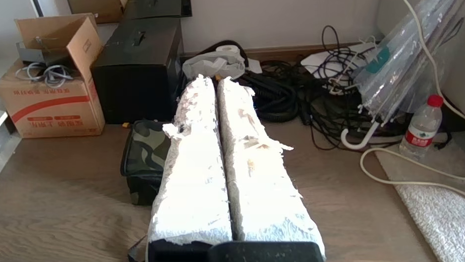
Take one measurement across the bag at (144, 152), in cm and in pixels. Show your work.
Physical size ≈ 23.7 cm
Endpoints: (132, 203), (153, 120)
Apparent size = sqrt((153 - 132)^2 + (203 - 120)^2) = 86 px
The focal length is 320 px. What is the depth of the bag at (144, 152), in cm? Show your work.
Depth = focal length * physical size / apparent size = 320 * 23.7 / 86 = 88.2 cm
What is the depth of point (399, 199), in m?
0.84
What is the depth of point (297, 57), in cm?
141.9
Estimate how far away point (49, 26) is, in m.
1.17
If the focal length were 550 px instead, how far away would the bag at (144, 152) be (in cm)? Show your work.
Depth = focal length * physical size / apparent size = 550 * 23.7 / 86 = 151.6 cm
